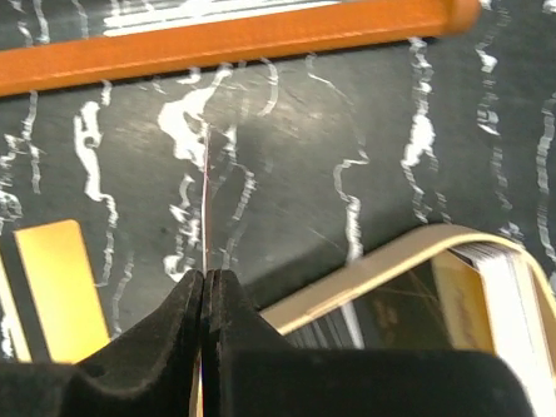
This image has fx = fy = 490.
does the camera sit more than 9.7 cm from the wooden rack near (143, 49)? Yes
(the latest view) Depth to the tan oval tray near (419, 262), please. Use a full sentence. Seen from the camera, the tan oval tray near (419, 262) lies at a depth of 26 cm.
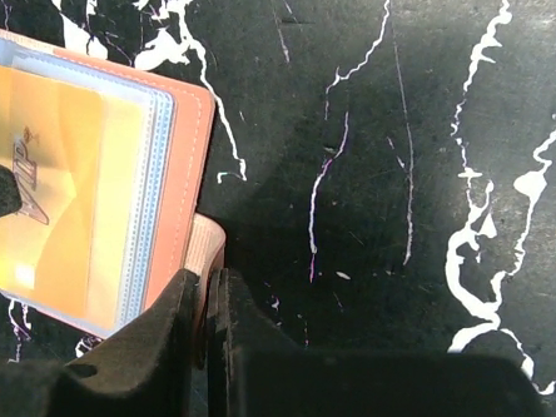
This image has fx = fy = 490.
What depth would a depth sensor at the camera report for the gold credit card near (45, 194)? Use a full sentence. Along the camera's viewing axis, the gold credit card near (45, 194) is 16 cm out.
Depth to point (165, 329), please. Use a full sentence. Judging by eye, point (165, 329) is 10 cm from the camera.
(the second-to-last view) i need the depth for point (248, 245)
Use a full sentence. Measured from the camera, point (248, 245) is 27 cm away.
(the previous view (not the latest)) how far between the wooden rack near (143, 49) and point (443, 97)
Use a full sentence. The vector from the wooden rack near (143, 49) to point (443, 97) has a length of 16 cm.
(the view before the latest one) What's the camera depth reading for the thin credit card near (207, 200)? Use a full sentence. The distance from the camera to the thin credit card near (207, 200) is 27 cm.
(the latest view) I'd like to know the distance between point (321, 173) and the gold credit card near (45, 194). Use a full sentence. The vector from point (321, 173) to the gold credit card near (45, 194) has a length of 9 cm.
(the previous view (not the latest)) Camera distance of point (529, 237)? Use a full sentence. In camera coordinates, point (529, 237) has a depth of 29 cm.
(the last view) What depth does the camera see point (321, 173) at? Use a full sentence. From where the picture was taken, point (321, 173) is about 15 cm away.
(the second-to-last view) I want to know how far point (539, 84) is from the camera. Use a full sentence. In camera coordinates, point (539, 84) has a depth of 28 cm.
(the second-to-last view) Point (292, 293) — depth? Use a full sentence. Relative to the camera, point (292, 293) sits at a depth of 28 cm.
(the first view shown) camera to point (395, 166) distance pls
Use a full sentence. In camera coordinates, point (395, 166) has a depth of 27 cm.
